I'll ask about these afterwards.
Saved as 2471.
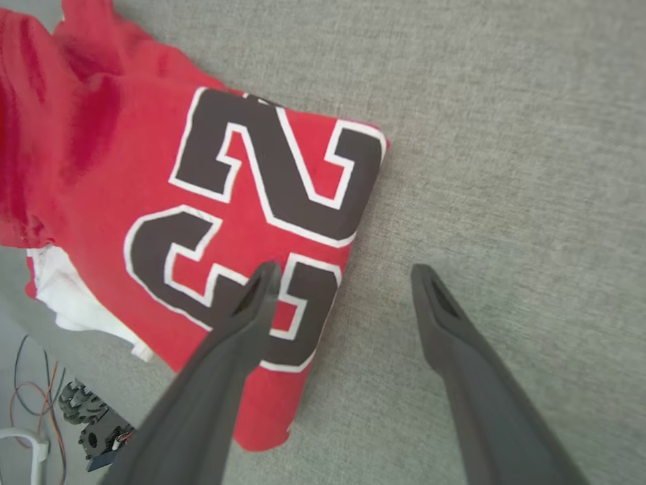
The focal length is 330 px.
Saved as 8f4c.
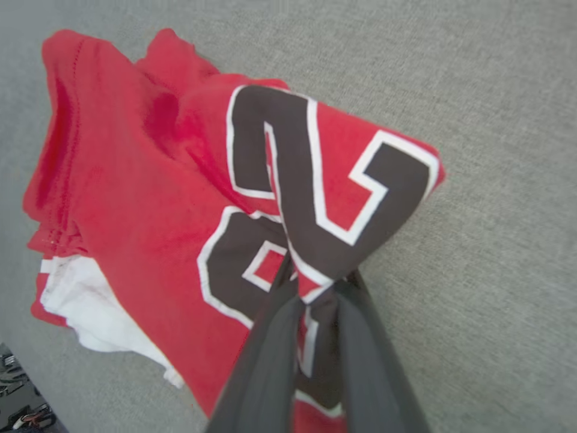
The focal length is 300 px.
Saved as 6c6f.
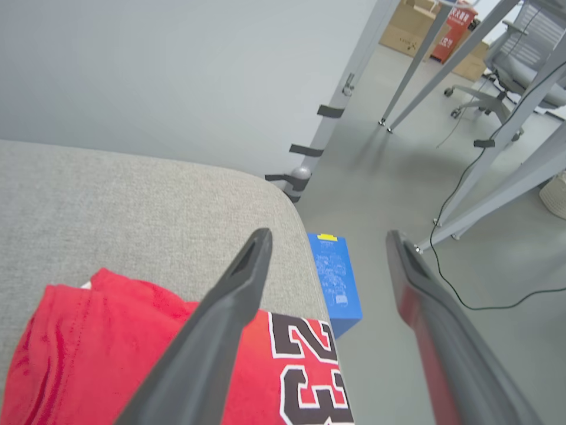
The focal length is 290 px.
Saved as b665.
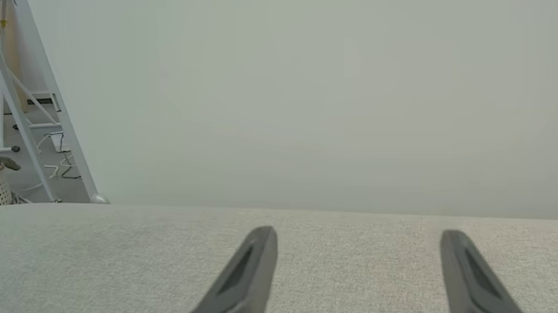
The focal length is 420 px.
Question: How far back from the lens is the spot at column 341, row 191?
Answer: 697mm

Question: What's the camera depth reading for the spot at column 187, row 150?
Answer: 791mm

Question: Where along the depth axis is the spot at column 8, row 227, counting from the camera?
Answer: 538mm

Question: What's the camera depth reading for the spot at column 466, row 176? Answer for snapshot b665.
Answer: 603mm

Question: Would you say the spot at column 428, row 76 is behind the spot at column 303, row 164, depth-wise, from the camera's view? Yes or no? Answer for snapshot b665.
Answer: No

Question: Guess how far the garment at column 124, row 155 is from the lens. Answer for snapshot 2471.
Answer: 142mm

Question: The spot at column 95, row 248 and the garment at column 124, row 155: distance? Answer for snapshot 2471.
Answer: 43mm

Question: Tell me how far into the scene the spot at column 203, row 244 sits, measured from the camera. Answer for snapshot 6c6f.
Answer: 294mm

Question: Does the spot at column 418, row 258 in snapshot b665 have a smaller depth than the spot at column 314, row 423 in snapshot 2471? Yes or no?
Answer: No

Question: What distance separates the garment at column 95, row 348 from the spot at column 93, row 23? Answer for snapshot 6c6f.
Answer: 392mm

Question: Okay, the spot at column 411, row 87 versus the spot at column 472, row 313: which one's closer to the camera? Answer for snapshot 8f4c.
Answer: The spot at column 472, row 313

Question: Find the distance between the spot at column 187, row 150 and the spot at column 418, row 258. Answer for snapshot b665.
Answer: 538mm

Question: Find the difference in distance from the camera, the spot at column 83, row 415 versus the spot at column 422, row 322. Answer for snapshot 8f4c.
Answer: 64mm

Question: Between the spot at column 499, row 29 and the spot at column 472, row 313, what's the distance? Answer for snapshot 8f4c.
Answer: 144mm

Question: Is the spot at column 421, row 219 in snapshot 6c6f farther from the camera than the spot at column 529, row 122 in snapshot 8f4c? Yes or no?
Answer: Yes

